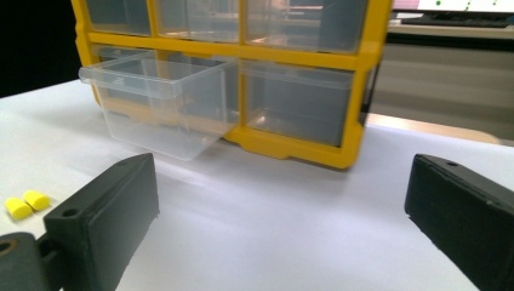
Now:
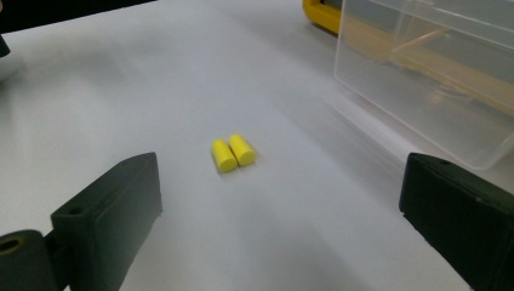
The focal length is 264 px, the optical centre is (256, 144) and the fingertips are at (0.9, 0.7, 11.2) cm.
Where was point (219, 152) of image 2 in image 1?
[11, 204]
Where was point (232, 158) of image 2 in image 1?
[25, 205]
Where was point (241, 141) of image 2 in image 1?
[35, 193]
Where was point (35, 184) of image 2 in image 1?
out of view
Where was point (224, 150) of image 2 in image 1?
[17, 202]
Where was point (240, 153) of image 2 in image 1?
[33, 200]
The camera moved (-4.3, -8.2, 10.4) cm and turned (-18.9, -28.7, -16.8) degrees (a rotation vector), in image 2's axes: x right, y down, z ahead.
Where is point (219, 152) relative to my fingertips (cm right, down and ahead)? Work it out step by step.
Match in image 1: (11, 204)
Lens distortion: small
Corrected for the turn = (11, 204) rotated by (18.9, 28.7, 16.8) degrees = (193, 72)
Shift in y = 72 - 152 = -80 px
Pixels from centre = 72 - 144 = -72 px
Depth = (focal length · move down - pixels from centre · move ahead) / shift = (264 · (-8.2) - (-72) · 10.4) / (-80) = (-2164.8 - (-748.8)) / (-80) = -1416 / (-80) = 17.7 cm
Right of the camera = (x - centre x) · depth / focal length = (219 - 256) · 17.7 / 264 = -2.5 cm
Down from the camera = (y - centre y) · depth / focal length = (152 - 144) · 17.7 / 264 = 0.5 cm
From the fingertips = (right, down, depth) - fingertips = (-2.5, 0.5, 17.7) - (0.9, 0.7, 11.2) = (-3.4, -0.2, 6.5) cm
Would closing now pinch that exact spot? no
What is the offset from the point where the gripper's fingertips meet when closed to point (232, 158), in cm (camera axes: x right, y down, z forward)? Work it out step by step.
Match in image 1: (25, 205)
Lens distortion: small
Corrected for the turn = (25, 205) rotated by (18.9, 28.7, 16.8) degrees = (201, 75)
Shift in y = 75 - 158 = -83 px
Pixels from centre = 75 - 144 = -69 px
Depth = (focal length · move down - pixels from centre · move ahead) / shift = (264 · (-8.2) - (-69) · 10.4) / (-83) = (-2164.8 - (-717.6)) / (-83) = -1447.2 / (-83) = 17.4 cm
Right of the camera = (x - centre x) · depth / focal length = (232 - 256) · 17.4 / 264 = -1.6 cm
Down from the camera = (y - centre y) · depth / focal length = (158 - 144) · 17.4 / 264 = 0.9 cm
From the fingertips = (right, down, depth) - fingertips = (-1.6, 0.9, 17.4) - (0.9, 0.7, 11.2) = (-2.5, 0.2, 6.2) cm
Would closing now pinch that exact spot? no
